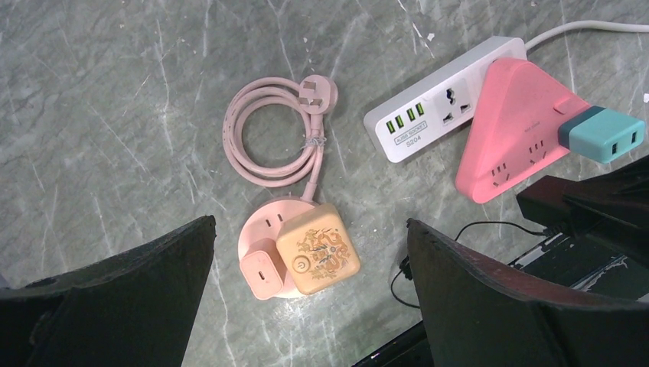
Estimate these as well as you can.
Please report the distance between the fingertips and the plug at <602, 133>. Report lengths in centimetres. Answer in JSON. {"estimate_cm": 27.8}
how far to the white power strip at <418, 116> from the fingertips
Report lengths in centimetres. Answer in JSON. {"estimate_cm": 20.0}
